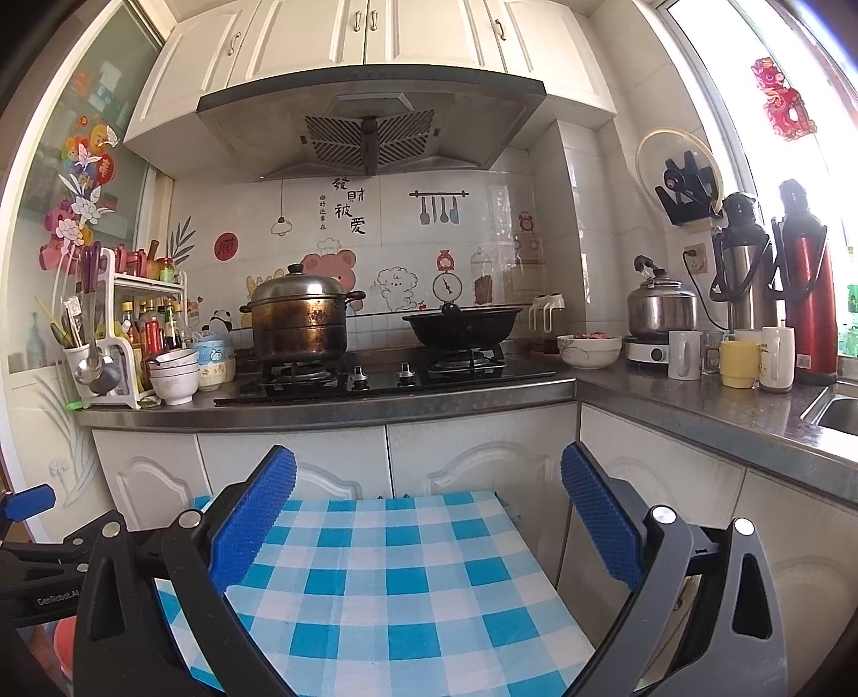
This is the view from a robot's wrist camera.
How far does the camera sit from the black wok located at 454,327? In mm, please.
The z-distance from the camera to the black wok located at 454,327 is 769 mm.

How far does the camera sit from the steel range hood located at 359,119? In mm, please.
The z-distance from the camera to the steel range hood located at 359,119 is 702 mm.

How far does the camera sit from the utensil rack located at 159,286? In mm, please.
The z-distance from the camera to the utensil rack located at 159,286 is 708 mm.

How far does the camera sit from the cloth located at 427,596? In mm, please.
The z-distance from the camera to the cloth located at 427,596 is 346 mm.

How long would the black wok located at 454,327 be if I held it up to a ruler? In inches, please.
The span of the black wok located at 454,327 along its longest direction is 10.0 in.

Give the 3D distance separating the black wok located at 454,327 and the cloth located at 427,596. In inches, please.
The distance from the black wok located at 454,327 to the cloth located at 427,596 is 22.4 in.

